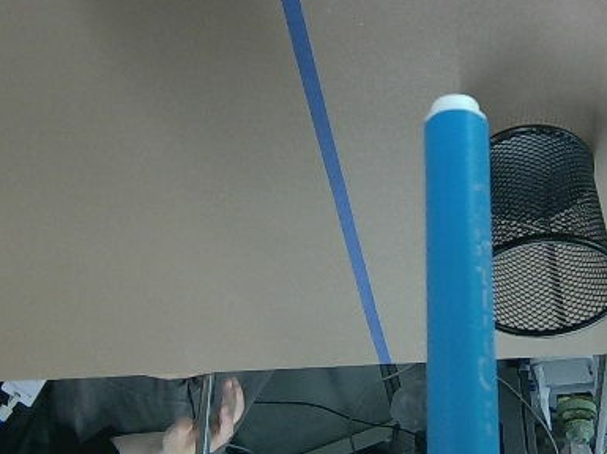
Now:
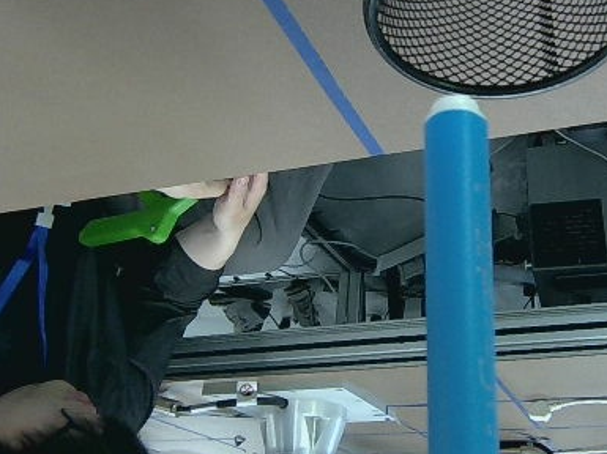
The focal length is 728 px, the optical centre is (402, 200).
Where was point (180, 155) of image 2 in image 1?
[226, 346]
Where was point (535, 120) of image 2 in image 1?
[510, 349]
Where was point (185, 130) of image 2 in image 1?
[241, 327]
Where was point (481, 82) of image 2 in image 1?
[518, 326]
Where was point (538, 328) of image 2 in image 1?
out of view
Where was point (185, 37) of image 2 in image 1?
[278, 262]
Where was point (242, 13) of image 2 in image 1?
[328, 252]
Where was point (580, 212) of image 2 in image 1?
hidden
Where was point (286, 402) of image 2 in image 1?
out of view
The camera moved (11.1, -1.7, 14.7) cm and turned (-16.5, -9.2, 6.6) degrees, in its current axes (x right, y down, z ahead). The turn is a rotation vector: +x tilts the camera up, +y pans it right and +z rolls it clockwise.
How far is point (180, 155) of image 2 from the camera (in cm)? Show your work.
Match in image 1: (226, 346)
Lens distortion: small
With the camera's turn undone = (226, 346) rotated by (16.5, 9.2, -6.6) degrees = (354, 145)
Parallax in x = 354 − 180 = 174 px
Pixels from centre = 354 − 402 = -48 px
Depth = (focal length × move right − pixels from centre × move ahead) ÷ parallax = (728 × 11.1 − (-48) × 14.7) ÷ 174 = (8080.8 − (-705.6)) ÷ 174 = 8786.4 ÷ 174 = 50.5 cm
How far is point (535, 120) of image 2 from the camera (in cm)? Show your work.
Match in image 1: (510, 349)
Lens distortion: small
With the camera's turn undone = (510, 349) rotated by (16.5, 9.2, -6.6) degrees = (636, 118)
Parallax in x = 636 − 535 = 101 px
Pixels from centre = 636 − 402 = 234 px
Depth = (focal length × move right − pixels from centre × move ahead) ÷ parallax = (728 × 11.1 − 234 × 14.7) ÷ 101 = (8080.8 − 3439.8) ÷ 101 = 4641 ÷ 101 = 46.0 cm
